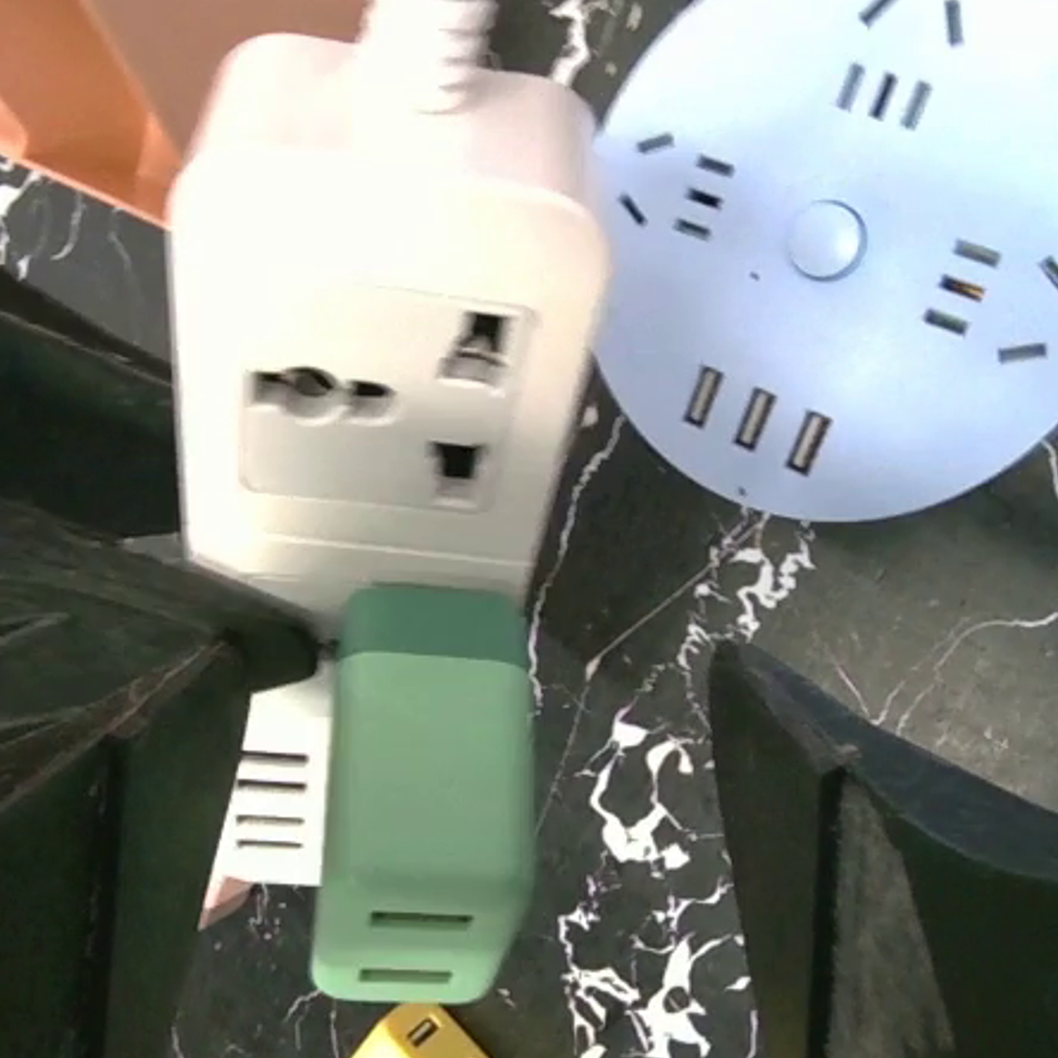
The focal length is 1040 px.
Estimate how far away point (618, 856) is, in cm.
27.8
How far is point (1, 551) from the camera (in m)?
0.127
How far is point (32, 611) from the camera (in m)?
0.136
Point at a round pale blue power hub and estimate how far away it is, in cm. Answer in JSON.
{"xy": [878, 167], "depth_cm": 18.8}
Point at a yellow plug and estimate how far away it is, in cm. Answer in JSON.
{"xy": [408, 1056], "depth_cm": 30.6}
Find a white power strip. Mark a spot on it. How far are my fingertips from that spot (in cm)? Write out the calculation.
Where the fingertips would meet: pixel (471, 664), depth ≈ 14.9 cm
White power strip: pixel (387, 263), depth ≈ 11.2 cm
Forward = object depth − fingertip depth = 11.2 − 14.9 = -3.7 cm
Right of the fingertips ≈ -0.7 cm
Down from the fingertips ≈ -4.8 cm
Distance = √(forward² + right² + down²) = √((-3.7)² + (-0.7)² + (-4.8)²) = 6.1 cm
